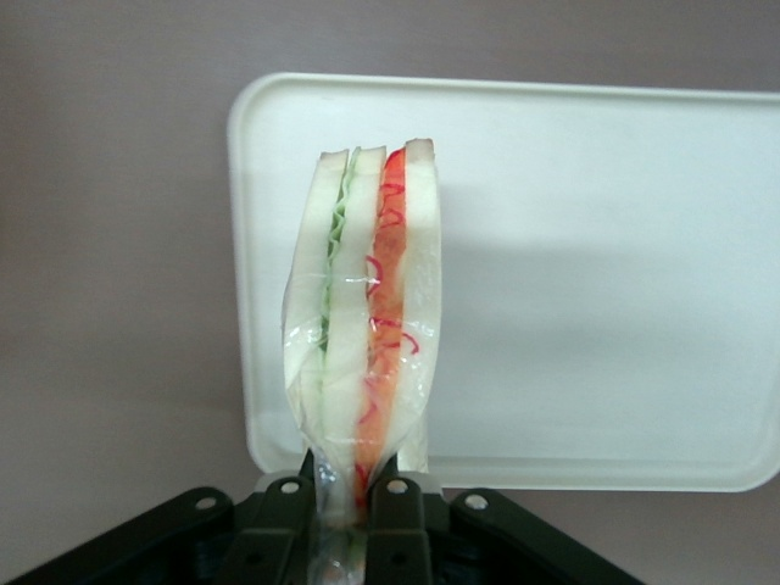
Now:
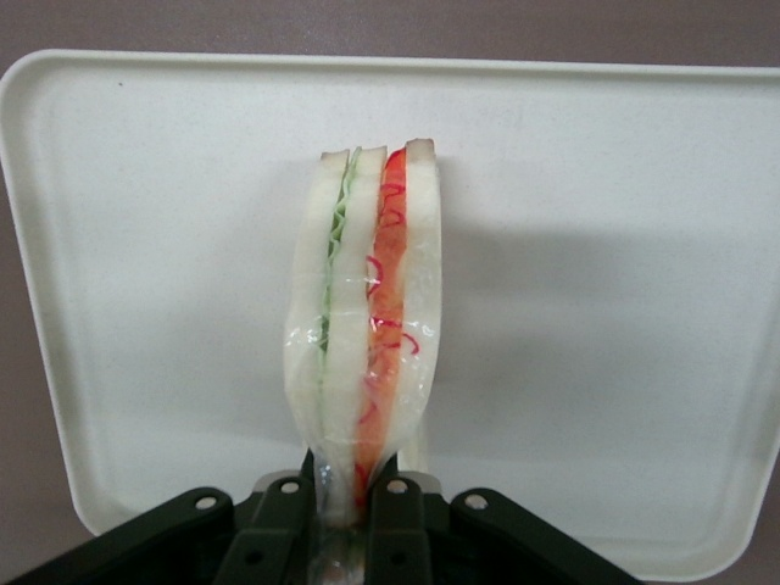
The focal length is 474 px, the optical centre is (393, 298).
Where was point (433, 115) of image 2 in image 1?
[566, 125]
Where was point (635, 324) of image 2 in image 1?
[707, 287]
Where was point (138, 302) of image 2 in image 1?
hidden
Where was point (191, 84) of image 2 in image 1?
[381, 98]
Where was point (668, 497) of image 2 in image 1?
[725, 426]
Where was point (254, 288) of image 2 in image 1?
hidden
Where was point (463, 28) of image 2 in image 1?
[594, 61]
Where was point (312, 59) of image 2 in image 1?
[480, 81]
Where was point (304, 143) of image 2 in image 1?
[465, 145]
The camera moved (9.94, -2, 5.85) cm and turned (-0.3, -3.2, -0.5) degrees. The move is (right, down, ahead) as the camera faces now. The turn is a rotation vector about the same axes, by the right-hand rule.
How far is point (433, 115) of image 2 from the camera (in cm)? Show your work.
Match in image 1: (566, 125)
Lens distortion: small
With the camera's turn undone = (566, 125) rotated by (0.3, 3.2, 0.5) degrees = (599, 120)
Parallax in x = 599 - 433 = 166 px
Pixels from centre = 599 - 393 = 206 px
Depth = (focal length × move right - pixels from centre × move ahead) / parallax = (474 × 9.94 - 206 × 5.85) / 166 = (4711.56 - 1205.1) / 166 = 3506.46 / 166 = 21.1 cm
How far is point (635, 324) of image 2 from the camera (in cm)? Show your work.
Match in image 1: (707, 287)
Lens distortion: small
With the camera's turn undone = (707, 287) rotated by (0.3, 3.2, 0.5) degrees = (747, 287)
Parallax in x = 747 - 635 = 112 px
Pixels from centre = 747 - 393 = 354 px
Depth = (focal length × move right - pixels from centre × move ahead) / parallax = (474 × 9.94 - 354 × 5.85) / 112 = (4711.56 - 2070.9) / 112 = 2640.66 / 112 = 23.6 cm
